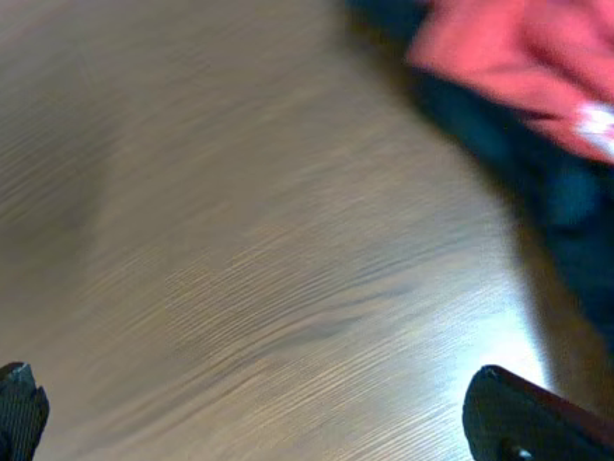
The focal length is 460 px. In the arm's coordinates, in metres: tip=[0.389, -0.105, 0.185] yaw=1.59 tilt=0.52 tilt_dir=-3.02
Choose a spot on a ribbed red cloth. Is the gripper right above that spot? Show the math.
Ribbed red cloth: at (586, 62)
Where the gripper would land: (271, 333)
Gap right in the picture ≈ 0.148 m
Gap up in the picture ≈ 0.133 m
Picture right, in the arm's axes = (cos(yaw), sin(yaw)) = (cos(1.59), sin(1.59)) = (-0.019, 1.000)
Picture up, in the arm's axes = (-sin(yaw), cos(yaw)) = (-1.000, -0.019)
Move = gap right × picture right + gap up × picture up = 0.148 × (-0.019, 1.000) + 0.133 × (-1.000, -0.019) = (-0.136, 0.145) m
New position = tip + move = (0.389, -0.105) + (-0.136, 0.145) = (0.253, 0.040) m
Distance to move = √((-0.136)² + 0.145²) = 0.199 m
Lined up (within 0.02 m)? 0.199 ≥ 0.02, so no
